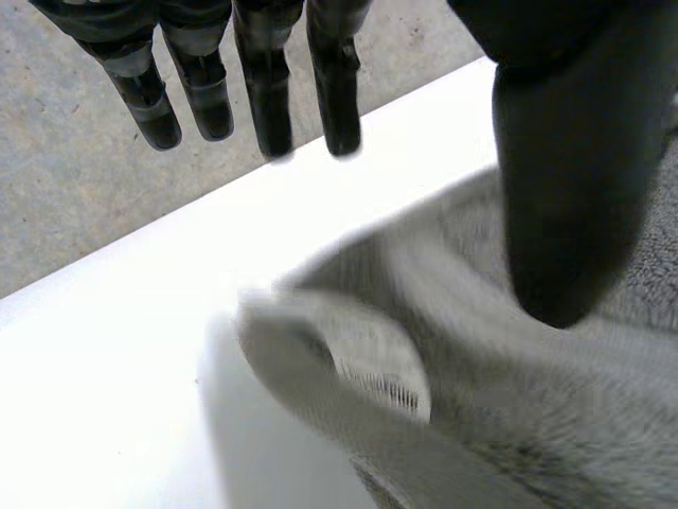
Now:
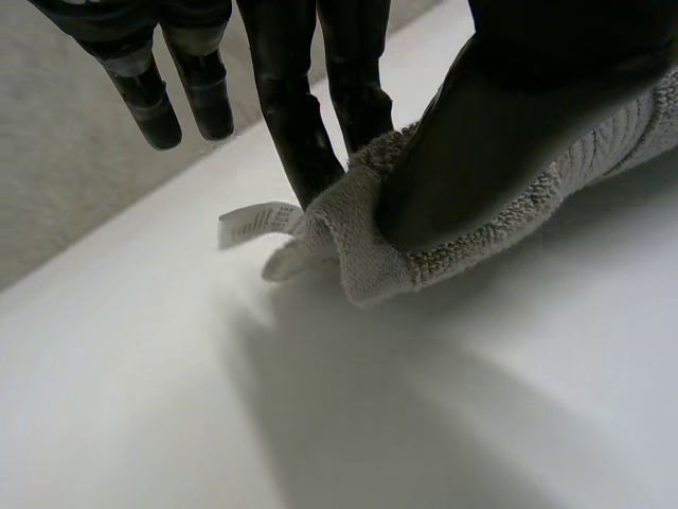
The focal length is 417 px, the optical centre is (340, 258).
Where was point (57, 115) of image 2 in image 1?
[101, 106]
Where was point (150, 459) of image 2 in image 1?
out of view
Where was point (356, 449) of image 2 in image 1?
out of view
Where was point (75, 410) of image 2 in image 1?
out of view
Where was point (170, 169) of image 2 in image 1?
[213, 179]
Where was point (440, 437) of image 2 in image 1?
out of view
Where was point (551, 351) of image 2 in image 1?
out of view
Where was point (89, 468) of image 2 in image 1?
out of view
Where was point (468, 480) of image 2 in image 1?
out of view
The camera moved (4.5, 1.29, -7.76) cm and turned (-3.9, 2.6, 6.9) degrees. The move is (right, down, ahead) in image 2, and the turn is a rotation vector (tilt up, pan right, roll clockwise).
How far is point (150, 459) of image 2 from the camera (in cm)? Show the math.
Same point in image 1: out of view, so can't triangulate
Depth ≈ 19.5 cm
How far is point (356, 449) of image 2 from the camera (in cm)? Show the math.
Same point in image 1: out of view, so can't triangulate
Depth ≈ 15.9 cm
